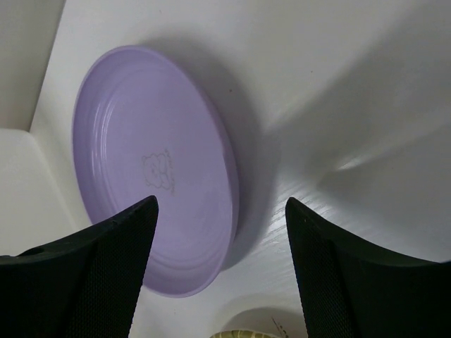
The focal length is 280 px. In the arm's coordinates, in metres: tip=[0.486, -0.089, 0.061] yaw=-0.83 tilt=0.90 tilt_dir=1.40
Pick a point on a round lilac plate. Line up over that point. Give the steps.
Round lilac plate: pixel (149, 136)
Going straight down, the gripper lands at: (262, 185)
Offset right in the picture ≈ -0.112 m
Offset up in the picture ≈ 0.025 m
Picture right, in the arm's axes = (cos(yaw), sin(yaw)) = (cos(-0.83), sin(-0.83)) = (0.675, -0.738)
Picture up, in the arm's axes = (-sin(yaw), cos(yaw)) = (0.738, 0.675)
Move = offset right · picture right + offset up · picture up = -0.112 · (0.675, -0.738) + 0.025 · (0.738, 0.675) = (-0.057, 0.100) m
Goal = tip + move = (0.486, -0.089) + (-0.057, 0.100) = (0.429, 0.011) m
Length of the move = √((-0.057)² + 0.100²) = 0.115 m
Lined up to begin with (within 0.02 m)? 0.115 ≥ 0.02, so no
